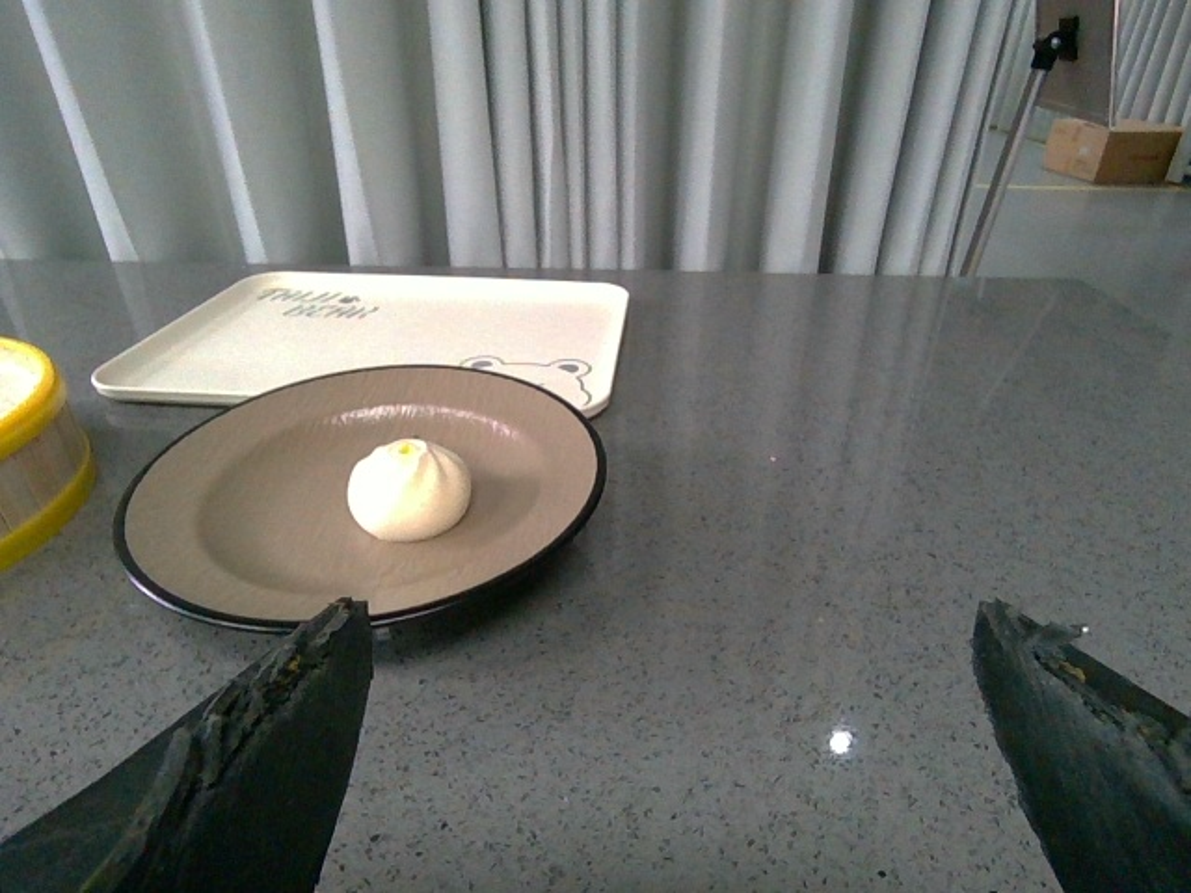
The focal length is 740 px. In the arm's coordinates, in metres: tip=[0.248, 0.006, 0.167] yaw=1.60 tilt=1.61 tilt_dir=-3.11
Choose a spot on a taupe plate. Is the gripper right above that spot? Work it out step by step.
Taupe plate: pixel (237, 531)
Going straight down, the gripper lands: below the picture
Offset right in the picture ≈ -0.182 m
Offset up in the picture ≈ 0.210 m
Picture right, in the arm's axes = (cos(yaw), sin(yaw)) = (cos(1.60), sin(1.60)) = (-0.029, 1.000)
Picture up, in the arm's axes = (-sin(yaw), cos(yaw)) = (-1.000, -0.029)
Move = offset right · picture right + offset up · picture up = -0.182 · (-0.029, 1.000) + 0.210 · (-1.000, -0.029) = (-0.205, -0.188) m
Target = tip + move = (0.248, 0.006) + (-0.205, -0.188) = (0.043, -0.182) m
Distance to move = √((-0.205)² + (-0.188)²) = 0.278 m
Lined up (within 0.02 m)? 0.278 ≥ 0.02, so no
